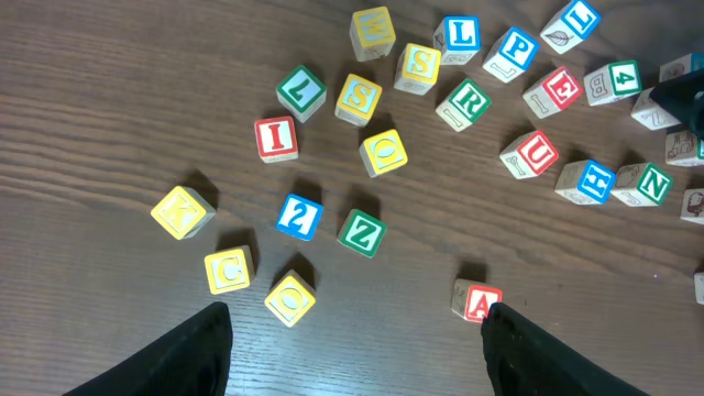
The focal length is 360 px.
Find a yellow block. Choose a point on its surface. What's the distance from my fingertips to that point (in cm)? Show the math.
Where the fingertips would meet: pixel (351, 324), depth ≈ 9.5 cm
Yellow block: pixel (360, 94), depth ≈ 28.8 cm
Ahead = object depth − fingertip depth = 28.8 − 9.5 = 19.3 cm
Right of the fingertips ≈ 0.5 cm
Down from the fingertips ≈ -11.8 cm
Distance = √(ahead² + right² + down²) = √(19.3² + 0.5² + (-11.8)²) = 22.6 cm
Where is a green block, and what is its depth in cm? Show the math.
Position in the image: (363, 231)
Edges: (345, 224), (380, 242)
Size in pixels = √((380 − 345)² + (242 − 224)²) = 39 px
Real size ≈ 3.2 cm
Depth = focal length × real size ÷ size in pixels = 360 × 3.2 ÷ 39 = 29.5 cm
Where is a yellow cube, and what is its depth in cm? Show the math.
Position in the image: (289, 301)
Edges: (275, 315), (305, 283)
Size in pixels = √((305 − 275)² + (315 − 283)²) = 44 px
Real size ≈ 3.3 cm
Depth = focal length × real size ÷ size in pixels = 360 × 3.3 ÷ 44 = 27.0 cm
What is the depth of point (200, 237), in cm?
29.8
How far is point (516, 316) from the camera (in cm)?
8.4
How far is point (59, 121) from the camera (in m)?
0.289
